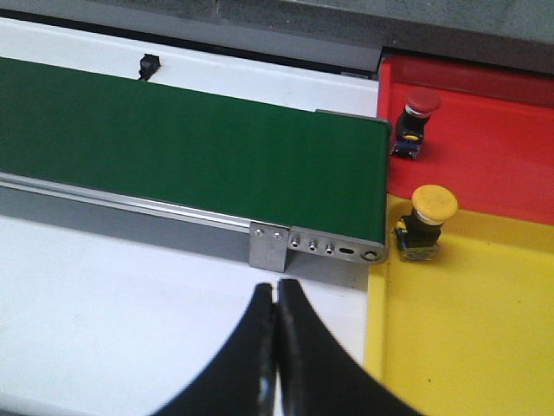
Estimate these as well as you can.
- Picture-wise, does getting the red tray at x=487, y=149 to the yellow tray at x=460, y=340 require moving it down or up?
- Down
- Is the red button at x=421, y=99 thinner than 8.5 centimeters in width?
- Yes
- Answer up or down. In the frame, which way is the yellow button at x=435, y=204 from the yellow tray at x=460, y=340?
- Up
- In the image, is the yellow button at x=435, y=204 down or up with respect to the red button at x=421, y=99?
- Down
